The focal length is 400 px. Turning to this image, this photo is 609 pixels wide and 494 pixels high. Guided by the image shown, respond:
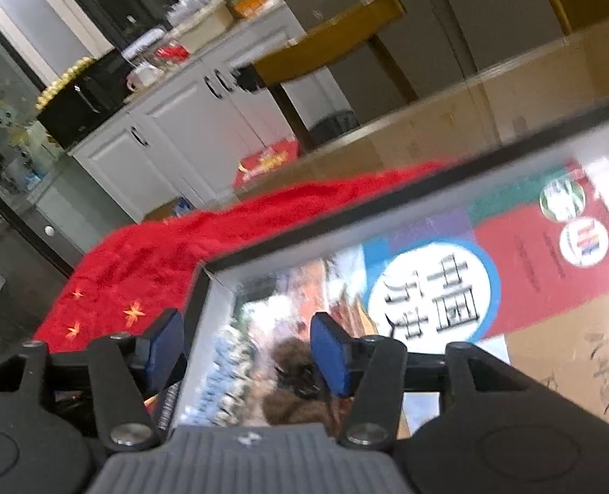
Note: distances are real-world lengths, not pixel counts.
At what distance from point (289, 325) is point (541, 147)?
0.643 ft

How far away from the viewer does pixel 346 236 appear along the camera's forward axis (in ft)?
0.89

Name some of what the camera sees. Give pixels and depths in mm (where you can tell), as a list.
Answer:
- brown fluffy hair tie (293,397)
- colourful textbook (525,268): 193 mm

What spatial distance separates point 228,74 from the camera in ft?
5.01

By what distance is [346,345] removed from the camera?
0.327 feet

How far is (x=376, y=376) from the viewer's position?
0.08 meters

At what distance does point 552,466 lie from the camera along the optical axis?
0.152ft

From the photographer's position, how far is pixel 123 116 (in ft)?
5.42

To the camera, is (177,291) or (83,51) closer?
(177,291)

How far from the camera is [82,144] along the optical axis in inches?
69.10

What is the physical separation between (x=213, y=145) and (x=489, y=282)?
1.72 metres

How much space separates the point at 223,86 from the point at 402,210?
1515 millimetres

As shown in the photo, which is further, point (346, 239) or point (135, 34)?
point (135, 34)

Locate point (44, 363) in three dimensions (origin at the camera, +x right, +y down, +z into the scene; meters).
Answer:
(-0.055, 0.027, 0.072)

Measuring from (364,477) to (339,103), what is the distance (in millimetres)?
1677

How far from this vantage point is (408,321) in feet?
0.71

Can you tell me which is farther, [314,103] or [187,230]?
[314,103]

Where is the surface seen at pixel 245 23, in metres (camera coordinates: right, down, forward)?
(-0.215, -0.887, 1.411)
